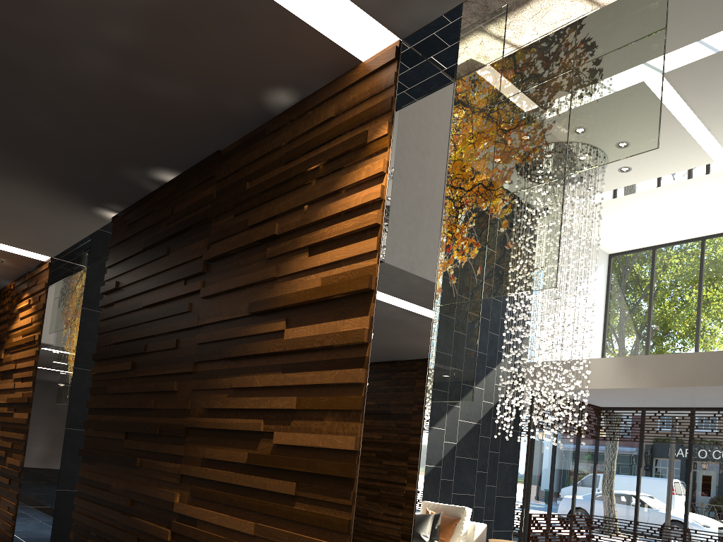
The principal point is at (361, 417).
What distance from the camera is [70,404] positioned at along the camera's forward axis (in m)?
5.54

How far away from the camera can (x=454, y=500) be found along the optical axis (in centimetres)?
920

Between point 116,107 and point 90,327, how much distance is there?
10.4ft

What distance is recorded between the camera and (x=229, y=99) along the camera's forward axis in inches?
105

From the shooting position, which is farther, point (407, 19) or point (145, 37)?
point (145, 37)

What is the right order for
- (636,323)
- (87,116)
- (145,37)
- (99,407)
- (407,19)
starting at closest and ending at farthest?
(407,19)
(145,37)
(87,116)
(99,407)
(636,323)

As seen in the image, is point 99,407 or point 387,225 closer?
point 387,225

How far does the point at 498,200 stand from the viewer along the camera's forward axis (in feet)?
10.9

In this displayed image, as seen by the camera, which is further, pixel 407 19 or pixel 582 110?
pixel 582 110

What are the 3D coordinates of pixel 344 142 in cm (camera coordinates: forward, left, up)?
(232, 7, 105)

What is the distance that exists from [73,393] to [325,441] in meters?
4.20

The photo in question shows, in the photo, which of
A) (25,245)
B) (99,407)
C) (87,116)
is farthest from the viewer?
(25,245)

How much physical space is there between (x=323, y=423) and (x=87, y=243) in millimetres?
3690

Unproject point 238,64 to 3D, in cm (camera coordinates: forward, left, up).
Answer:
(243, 49, 141)

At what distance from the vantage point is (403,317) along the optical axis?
2219 mm

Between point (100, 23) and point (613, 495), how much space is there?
11.5m

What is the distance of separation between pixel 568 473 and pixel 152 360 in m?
9.51

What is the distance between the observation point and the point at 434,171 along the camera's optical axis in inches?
91.4

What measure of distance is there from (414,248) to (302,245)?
0.48 m

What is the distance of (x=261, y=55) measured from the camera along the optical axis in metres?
2.36

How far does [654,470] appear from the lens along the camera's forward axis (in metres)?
11.2

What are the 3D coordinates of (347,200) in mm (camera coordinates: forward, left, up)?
(2268, 51, 807)

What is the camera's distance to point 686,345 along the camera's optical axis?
1105 cm
